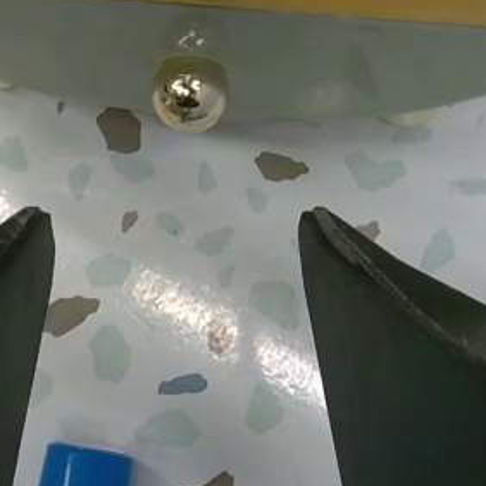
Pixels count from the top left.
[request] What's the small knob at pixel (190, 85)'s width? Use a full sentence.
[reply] The real width of the small knob at pixel (190, 85) is roughly 0.022 m.
